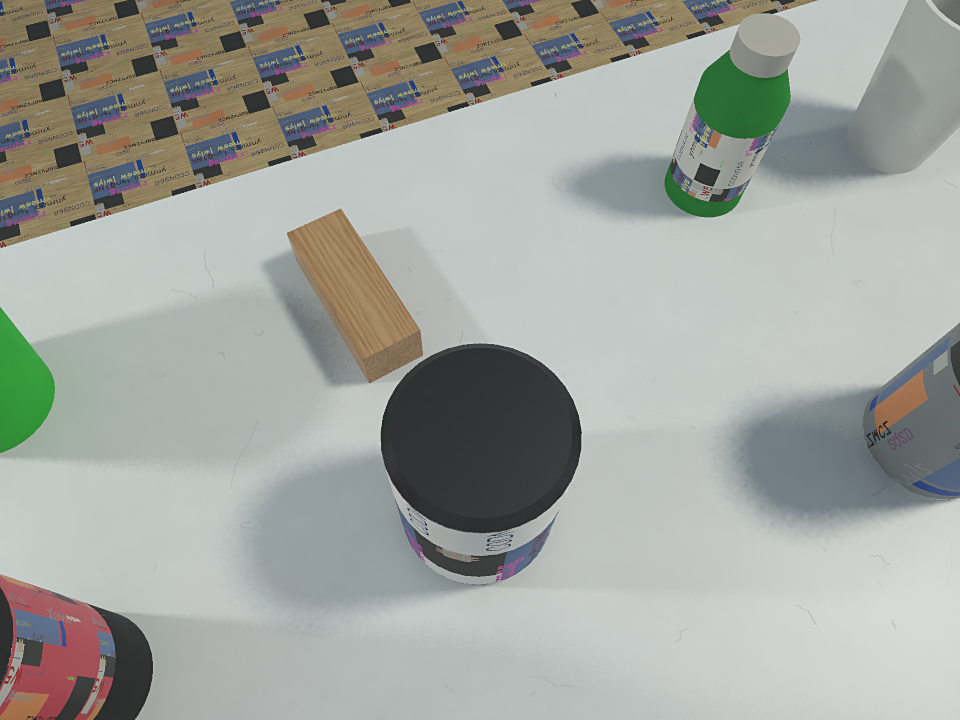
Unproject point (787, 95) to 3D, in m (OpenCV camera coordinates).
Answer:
(0.158, -0.136, 0.381)

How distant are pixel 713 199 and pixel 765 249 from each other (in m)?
0.044

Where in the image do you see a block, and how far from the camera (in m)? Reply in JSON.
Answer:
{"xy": [356, 295], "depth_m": 0.387}

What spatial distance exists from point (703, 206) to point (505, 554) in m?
0.255

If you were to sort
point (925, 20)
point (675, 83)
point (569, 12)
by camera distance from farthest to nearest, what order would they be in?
1. point (569, 12)
2. point (675, 83)
3. point (925, 20)

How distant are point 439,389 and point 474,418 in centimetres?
1.7

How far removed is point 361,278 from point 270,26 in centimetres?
164.9

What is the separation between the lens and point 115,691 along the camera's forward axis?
0.974 ft

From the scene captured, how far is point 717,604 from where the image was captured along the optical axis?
349 mm

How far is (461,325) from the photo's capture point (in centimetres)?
41.3

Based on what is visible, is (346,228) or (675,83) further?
(675,83)

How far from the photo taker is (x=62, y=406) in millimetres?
388

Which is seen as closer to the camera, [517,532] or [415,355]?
[517,532]

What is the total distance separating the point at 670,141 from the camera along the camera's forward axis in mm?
477

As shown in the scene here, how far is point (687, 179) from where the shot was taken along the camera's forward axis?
0.431 m

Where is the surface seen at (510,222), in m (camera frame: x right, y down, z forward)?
(0.018, -0.083, 0.446)

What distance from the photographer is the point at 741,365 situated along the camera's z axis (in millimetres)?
405

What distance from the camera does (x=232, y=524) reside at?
362mm
